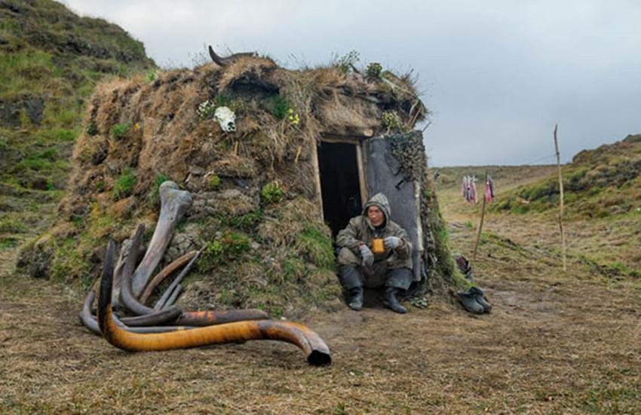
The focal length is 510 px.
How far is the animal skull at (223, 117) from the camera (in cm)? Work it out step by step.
Opposite edges: (225, 106), (225, 131)
True span ≈ 32.9 cm
Span in the image = 131 - 106 = 25 px
Distance = focal length × true span / span in the image = 510 × 32.9 / 25 = 671.2 cm
